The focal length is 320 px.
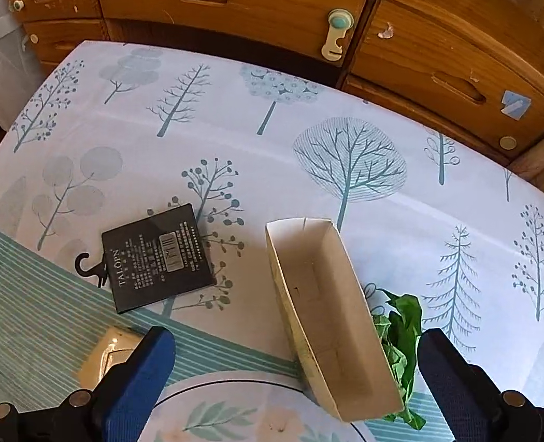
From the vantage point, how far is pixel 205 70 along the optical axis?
0.969ft

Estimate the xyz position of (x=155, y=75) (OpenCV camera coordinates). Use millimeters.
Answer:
(-120, -150, 289)

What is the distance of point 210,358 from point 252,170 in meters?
0.14

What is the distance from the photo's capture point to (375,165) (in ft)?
0.87

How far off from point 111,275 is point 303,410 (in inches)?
6.42

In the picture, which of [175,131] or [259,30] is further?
[259,30]

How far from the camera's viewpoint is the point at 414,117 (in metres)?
0.46

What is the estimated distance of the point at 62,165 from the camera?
0.24m

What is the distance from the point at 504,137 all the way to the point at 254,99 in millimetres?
415

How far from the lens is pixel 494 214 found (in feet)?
0.86

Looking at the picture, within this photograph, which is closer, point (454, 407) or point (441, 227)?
point (454, 407)

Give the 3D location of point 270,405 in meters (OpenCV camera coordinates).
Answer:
(-0.003, 0.122, 0.187)

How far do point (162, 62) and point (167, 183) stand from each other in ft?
0.50

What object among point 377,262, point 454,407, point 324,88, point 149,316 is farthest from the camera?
point 324,88

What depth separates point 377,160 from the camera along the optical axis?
26.9 centimetres

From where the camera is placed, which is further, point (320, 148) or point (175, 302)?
point (320, 148)

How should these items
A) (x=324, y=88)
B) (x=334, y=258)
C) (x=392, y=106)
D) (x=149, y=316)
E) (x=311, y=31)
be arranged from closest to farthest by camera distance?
(x=334, y=258)
(x=149, y=316)
(x=324, y=88)
(x=311, y=31)
(x=392, y=106)

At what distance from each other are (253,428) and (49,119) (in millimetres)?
339

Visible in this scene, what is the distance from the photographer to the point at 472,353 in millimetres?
208

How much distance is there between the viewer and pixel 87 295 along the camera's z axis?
0.670 ft

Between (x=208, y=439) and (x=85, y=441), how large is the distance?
0.496 feet

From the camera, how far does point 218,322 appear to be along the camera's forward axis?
0.677ft

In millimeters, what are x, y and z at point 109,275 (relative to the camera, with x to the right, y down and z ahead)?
(-117, 37, 206)
